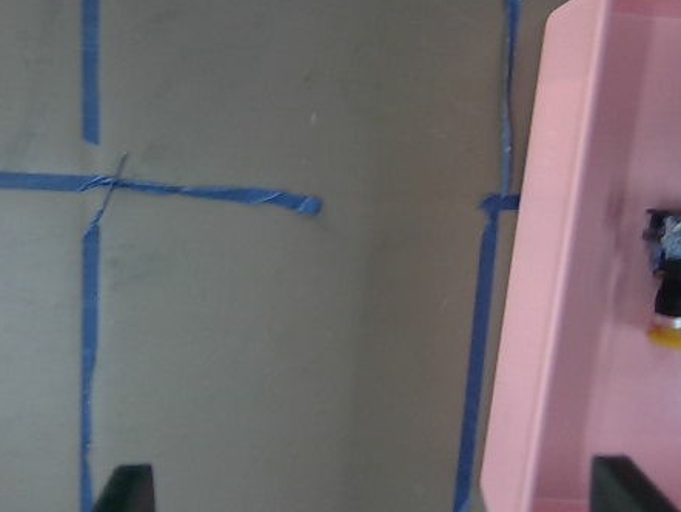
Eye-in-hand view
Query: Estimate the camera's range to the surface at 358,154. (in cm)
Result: 41.6 centimetres
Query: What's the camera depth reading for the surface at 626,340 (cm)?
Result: 44.9 centimetres
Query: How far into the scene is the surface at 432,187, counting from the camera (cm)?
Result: 42.2 centimetres
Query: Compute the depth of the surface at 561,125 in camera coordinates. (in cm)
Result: 35.8 centimetres
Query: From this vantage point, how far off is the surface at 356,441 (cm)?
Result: 45.7 centimetres
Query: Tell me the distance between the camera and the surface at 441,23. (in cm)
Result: 40.1 centimetres
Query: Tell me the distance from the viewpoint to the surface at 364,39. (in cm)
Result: 40.1 centimetres
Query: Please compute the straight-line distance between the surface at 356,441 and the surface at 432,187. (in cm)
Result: 16.7 centimetres
